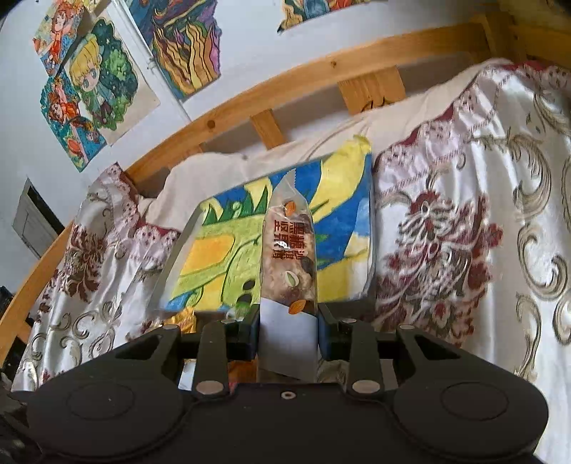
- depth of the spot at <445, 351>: 2.7 inches
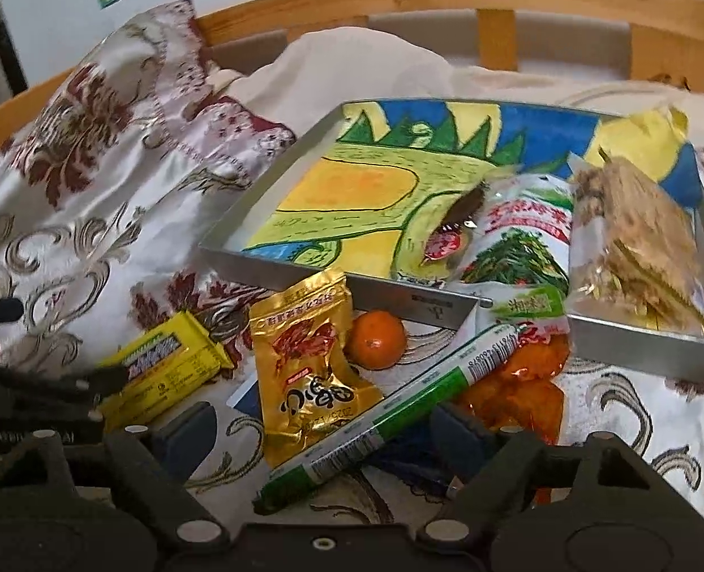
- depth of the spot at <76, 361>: 9.1 inches
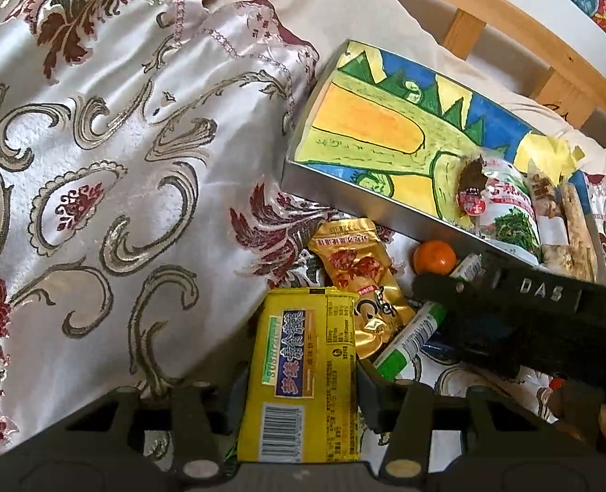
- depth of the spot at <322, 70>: 13.1 inches
